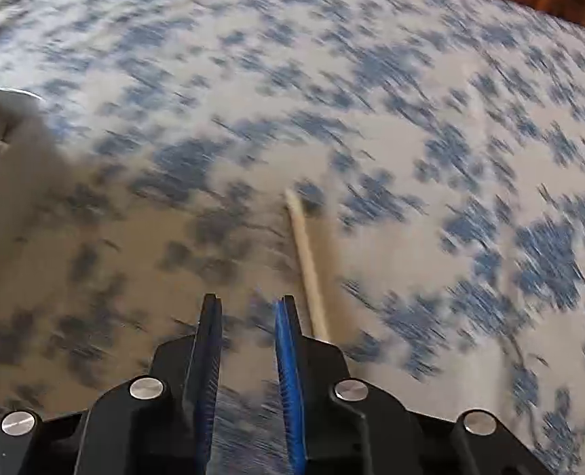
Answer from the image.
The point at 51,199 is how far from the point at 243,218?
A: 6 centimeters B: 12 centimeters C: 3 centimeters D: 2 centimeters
B: 12 centimeters
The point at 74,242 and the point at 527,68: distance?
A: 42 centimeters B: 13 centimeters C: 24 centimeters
A: 42 centimeters
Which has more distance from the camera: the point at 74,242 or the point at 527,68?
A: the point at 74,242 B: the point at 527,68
B: the point at 527,68
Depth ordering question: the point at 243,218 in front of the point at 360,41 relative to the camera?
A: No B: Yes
B: Yes
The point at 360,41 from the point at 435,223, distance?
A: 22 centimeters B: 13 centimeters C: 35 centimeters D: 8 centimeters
A: 22 centimeters
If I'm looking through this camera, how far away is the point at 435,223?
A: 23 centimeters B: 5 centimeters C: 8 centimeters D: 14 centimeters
A: 23 centimeters
